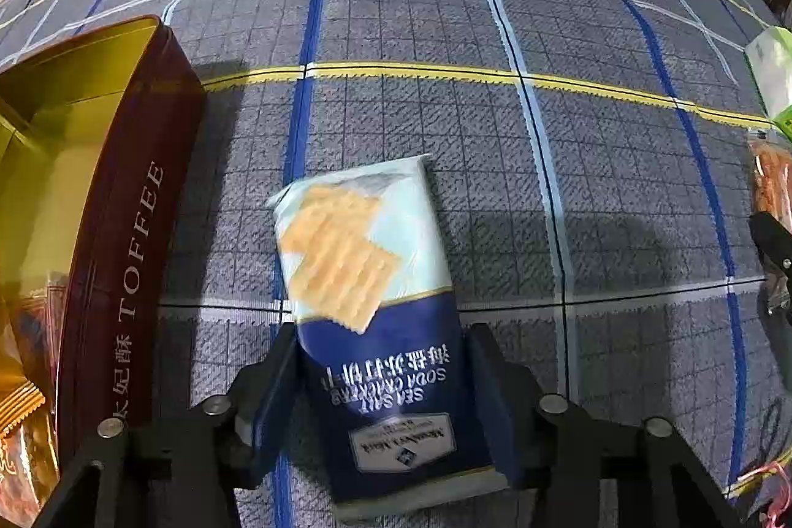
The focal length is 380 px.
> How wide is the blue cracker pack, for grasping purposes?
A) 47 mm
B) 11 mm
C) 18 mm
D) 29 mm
A
